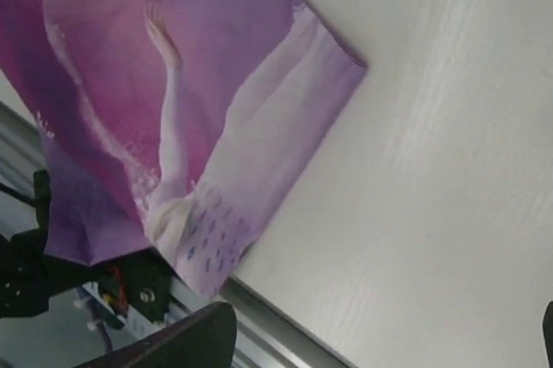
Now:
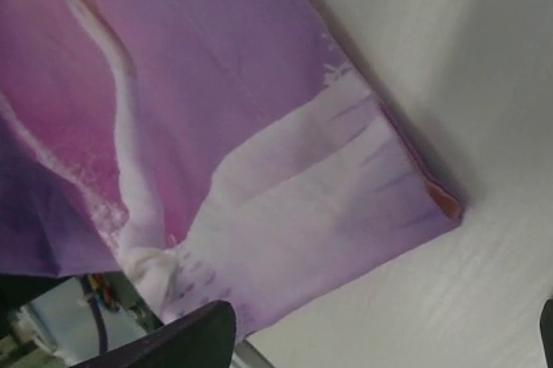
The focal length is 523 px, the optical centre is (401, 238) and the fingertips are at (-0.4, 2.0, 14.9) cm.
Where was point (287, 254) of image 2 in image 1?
[273, 148]
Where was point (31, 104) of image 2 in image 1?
[108, 101]
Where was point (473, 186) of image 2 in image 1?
[370, 52]
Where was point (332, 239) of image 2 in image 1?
[299, 117]
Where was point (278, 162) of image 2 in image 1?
[269, 81]
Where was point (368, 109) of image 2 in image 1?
[315, 24]
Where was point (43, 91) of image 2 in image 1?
[117, 92]
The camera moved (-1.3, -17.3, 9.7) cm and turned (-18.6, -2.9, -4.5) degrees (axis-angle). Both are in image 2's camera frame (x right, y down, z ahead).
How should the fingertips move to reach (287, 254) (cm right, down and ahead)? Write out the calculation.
Same point in image 1: (273, 148)
Lens distortion: small
Without the rotation = (273, 148) rotated by (18.6, 2.9, 4.5) degrees = (303, -52)
Shift in y = -52 - 254 = -306 px
Pixels from centre = -52 - 238 = -290 px
Depth = (focal length × move down - pixels from centre × move ahead) / shift = (523 × (-17.3) - (-290) × 9.7) / (-306) = (-9047.9 - (-2813)) / (-306) = -6234.9 / (-306) = 20.4 cm
Right of the camera = (x - centre x) × depth / focal length = (287 - 401) × 20.4 / 523 = -4.4 cm
Down from the camera = (y - centre y) × depth / focal length = (254 - 238) × 20.4 / 523 = 0.6 cm
Offset = (right, down, depth) - fingertips = (-4.4, 0.6, 20.4) - (-0.4, 2.0, 14.9) = (-4.0, -1.4, 5.5) cm
Is that point where the fingertips would close? no
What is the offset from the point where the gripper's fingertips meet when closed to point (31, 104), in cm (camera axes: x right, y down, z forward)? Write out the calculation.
Same point in image 1: (108, 101)
Lens distortion: small
Without the rotation = (108, 101) rotated by (18.6, 2.9, 4.5) degrees = (118, -124)
Shift in y = -124 - 104 = -228 px
Pixels from centre = -124 - 238 = -362 px
Depth = (focal length × move down - pixels from centre × move ahead) / shift = (523 × (-17.3) - (-362) × 9.7) / (-228) = (-9047.9 - (-3511.4)) / (-228) = -5536.5 / (-228) = 24.3 cm
Right of the camera ≈ -17.5 cm
Down from the camera ≈ -6.3 cm
Offset = (right, down, depth) - fingertips = (-17.5, -6.3, 24.3) - (-0.4, 2.0, 14.9) = (-17.1, -8.3, 9.4) cm
Is that point where the fingertips would close? no
